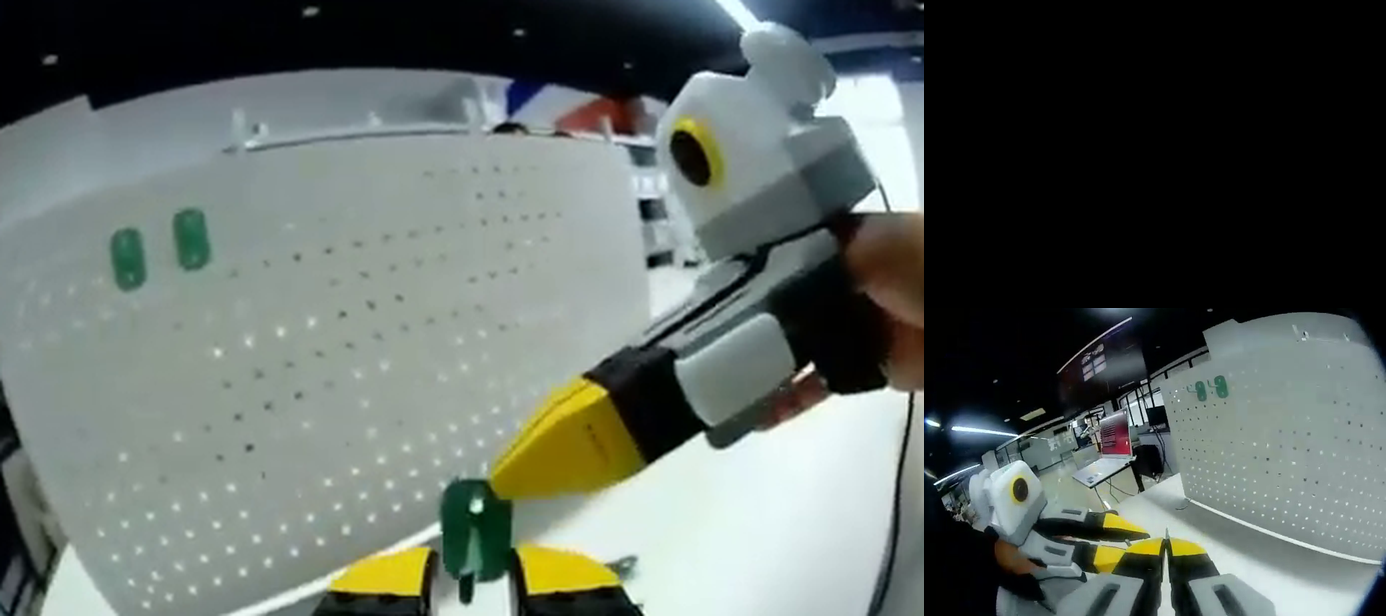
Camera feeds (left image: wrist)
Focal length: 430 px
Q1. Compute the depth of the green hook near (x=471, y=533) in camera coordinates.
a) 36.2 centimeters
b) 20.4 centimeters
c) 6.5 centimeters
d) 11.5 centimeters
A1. d

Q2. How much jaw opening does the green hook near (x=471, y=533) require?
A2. 2.1 centimeters

